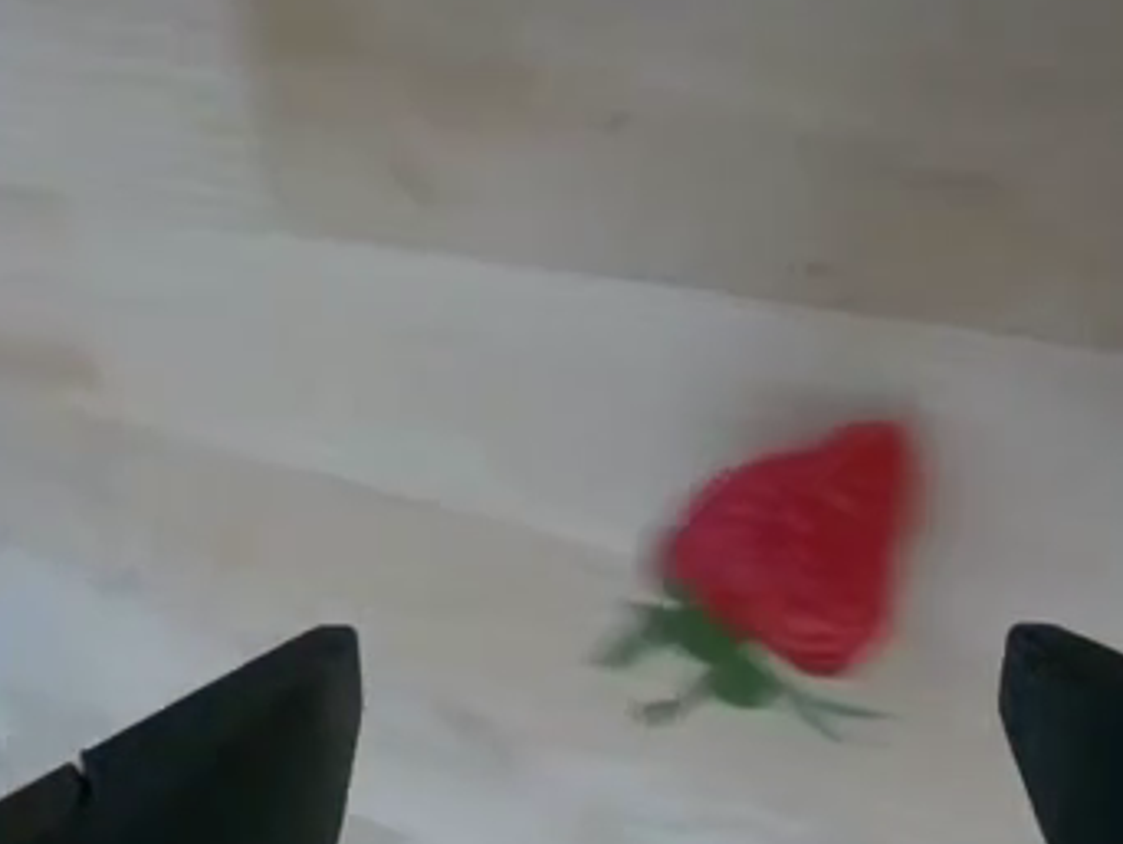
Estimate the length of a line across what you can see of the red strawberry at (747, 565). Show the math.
Real size ≈ 3.1 cm
Opposite edges: (660, 548), (891, 595)
Size in pixels = sqrt((891 - 660)^2 + (595 - 548)^2) = 236 px
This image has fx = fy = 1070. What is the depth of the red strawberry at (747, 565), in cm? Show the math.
Distance from the camera = focal length * real size / size in pixels = 1070 * 3.1 / 236 = 14.1 cm
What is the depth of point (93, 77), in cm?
17.8
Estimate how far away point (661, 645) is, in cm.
17.9
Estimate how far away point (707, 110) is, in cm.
13.4
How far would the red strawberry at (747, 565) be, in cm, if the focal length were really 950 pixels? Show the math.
Distance from the camera = focal length * real size / size in pixels = 950 * 3.1 / 236 = 12.5 cm
